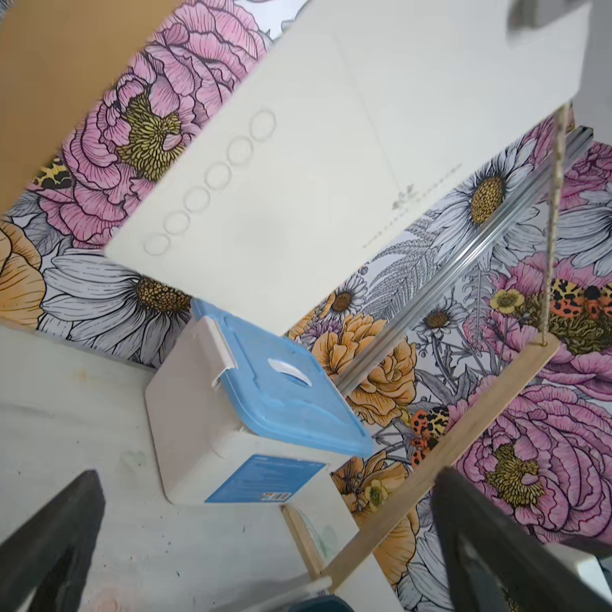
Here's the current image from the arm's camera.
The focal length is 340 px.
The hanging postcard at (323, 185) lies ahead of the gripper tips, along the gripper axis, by 5 cm.
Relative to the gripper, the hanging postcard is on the right.
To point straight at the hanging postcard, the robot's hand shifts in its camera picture up.
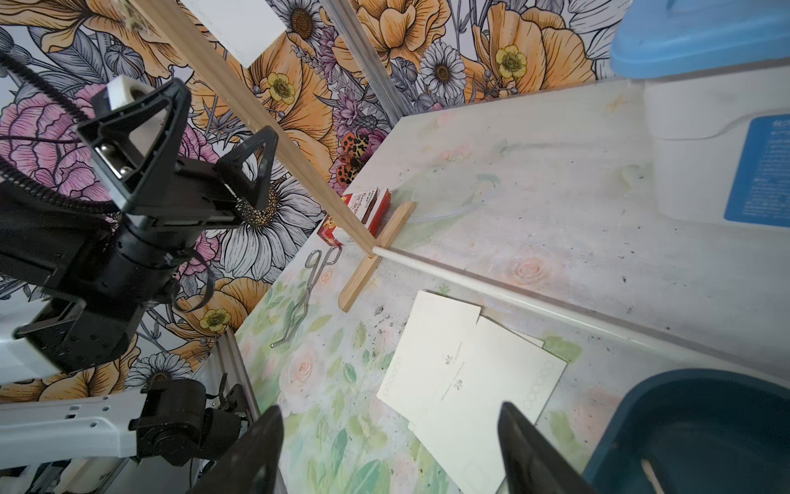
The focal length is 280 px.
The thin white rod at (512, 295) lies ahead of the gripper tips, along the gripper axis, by 19 cm.
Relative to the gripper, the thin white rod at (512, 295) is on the right.
